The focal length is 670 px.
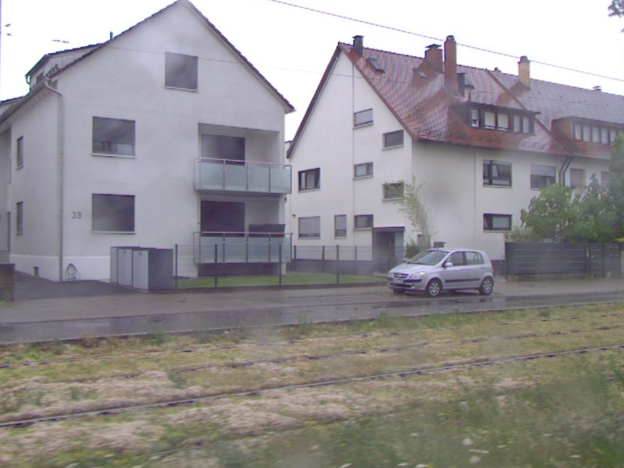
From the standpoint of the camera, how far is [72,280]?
77.6ft

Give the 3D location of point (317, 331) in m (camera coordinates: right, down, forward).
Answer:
(0.07, 1.67, 11.94)

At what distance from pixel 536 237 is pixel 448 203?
498 cm

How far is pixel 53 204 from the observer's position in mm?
23411

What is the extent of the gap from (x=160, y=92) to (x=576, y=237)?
22475 millimetres

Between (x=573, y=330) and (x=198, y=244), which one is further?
(x=198, y=244)

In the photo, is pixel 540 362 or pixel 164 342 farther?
pixel 164 342

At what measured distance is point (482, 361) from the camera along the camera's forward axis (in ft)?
29.9

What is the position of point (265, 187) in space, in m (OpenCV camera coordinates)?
(-1.98, -1.91, 28.20)

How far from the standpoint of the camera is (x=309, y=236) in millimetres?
39858

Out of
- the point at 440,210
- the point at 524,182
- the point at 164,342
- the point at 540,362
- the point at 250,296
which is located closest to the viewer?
the point at 540,362

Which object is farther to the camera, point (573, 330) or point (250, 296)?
point (250, 296)

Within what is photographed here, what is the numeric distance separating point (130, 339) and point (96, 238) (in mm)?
15049

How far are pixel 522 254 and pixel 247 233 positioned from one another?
40.4 feet

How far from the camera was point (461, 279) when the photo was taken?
2211 cm

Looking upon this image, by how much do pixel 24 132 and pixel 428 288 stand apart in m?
18.0

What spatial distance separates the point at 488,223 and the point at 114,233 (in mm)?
20622

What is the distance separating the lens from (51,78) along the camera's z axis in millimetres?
23730

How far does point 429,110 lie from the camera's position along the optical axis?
35.5 metres

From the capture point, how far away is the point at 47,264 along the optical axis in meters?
24.0

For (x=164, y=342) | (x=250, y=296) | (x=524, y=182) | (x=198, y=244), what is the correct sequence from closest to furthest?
(x=164, y=342)
(x=250, y=296)
(x=198, y=244)
(x=524, y=182)

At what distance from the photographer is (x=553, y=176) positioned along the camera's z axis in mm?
39638

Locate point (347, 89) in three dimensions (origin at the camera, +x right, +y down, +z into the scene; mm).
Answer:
(1850, -7607, 36968)
